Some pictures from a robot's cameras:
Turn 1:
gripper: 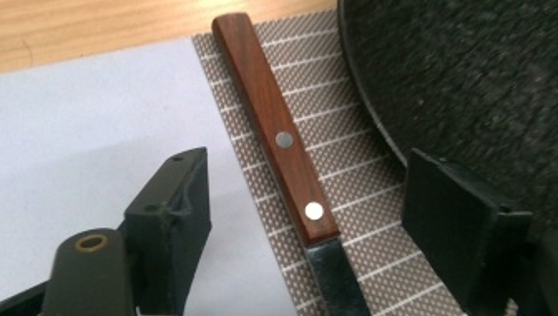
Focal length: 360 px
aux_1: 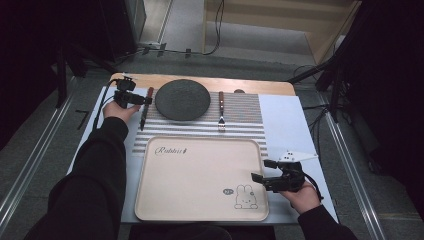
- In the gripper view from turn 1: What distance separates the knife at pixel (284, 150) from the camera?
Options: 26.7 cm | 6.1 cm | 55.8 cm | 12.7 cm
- 12.7 cm
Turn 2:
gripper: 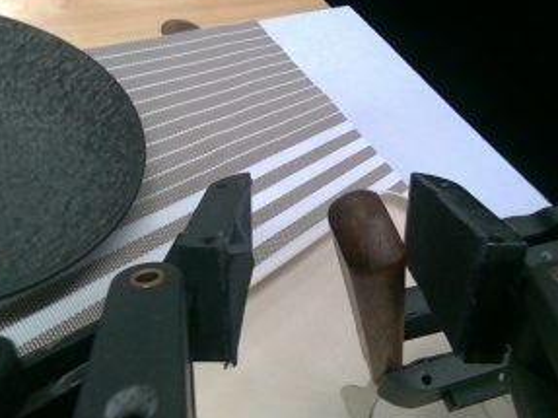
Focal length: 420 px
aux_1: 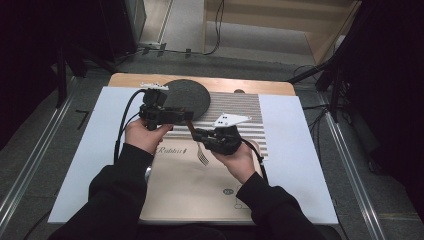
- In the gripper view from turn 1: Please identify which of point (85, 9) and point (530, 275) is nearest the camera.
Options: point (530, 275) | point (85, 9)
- point (530, 275)
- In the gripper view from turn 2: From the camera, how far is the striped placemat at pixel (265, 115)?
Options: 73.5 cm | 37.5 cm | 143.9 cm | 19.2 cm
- 37.5 cm
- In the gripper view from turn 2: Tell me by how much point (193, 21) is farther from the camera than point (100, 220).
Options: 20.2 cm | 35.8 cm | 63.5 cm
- 20.2 cm
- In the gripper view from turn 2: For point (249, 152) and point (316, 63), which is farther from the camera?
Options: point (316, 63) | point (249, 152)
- point (316, 63)
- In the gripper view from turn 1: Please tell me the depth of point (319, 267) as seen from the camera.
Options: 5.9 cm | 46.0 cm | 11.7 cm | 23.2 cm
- 11.7 cm
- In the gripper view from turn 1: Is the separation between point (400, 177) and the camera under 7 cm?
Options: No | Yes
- No
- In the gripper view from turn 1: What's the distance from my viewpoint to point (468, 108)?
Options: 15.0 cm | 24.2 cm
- 15.0 cm
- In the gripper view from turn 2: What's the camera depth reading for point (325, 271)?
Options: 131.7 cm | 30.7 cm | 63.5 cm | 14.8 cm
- 30.7 cm
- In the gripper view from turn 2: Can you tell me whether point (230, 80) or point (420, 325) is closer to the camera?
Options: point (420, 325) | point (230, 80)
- point (420, 325)
